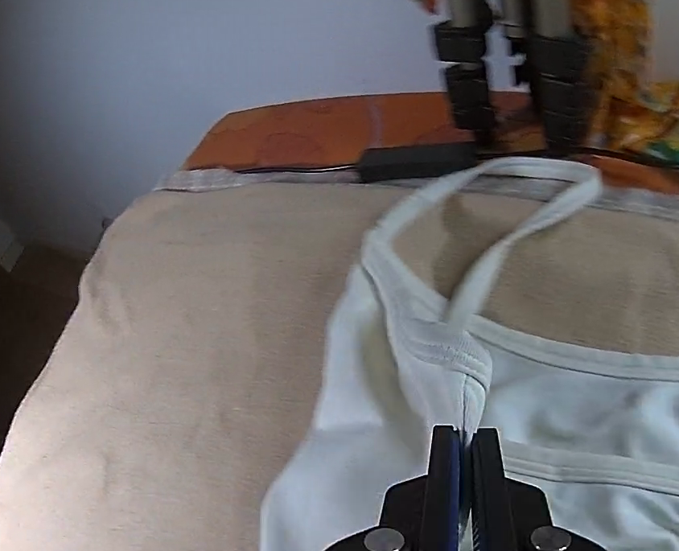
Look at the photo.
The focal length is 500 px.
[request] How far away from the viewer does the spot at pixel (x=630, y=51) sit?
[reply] Close to 7.8 in.
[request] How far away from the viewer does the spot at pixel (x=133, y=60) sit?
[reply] Close to 17.5 in.
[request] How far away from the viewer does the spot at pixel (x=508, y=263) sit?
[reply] Close to 8.7 in.
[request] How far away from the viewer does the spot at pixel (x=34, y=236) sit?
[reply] Close to 49.8 in.
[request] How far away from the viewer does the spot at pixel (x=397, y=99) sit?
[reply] Close to 13.9 in.
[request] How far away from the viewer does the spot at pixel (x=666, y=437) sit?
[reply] Close to 5.9 in.
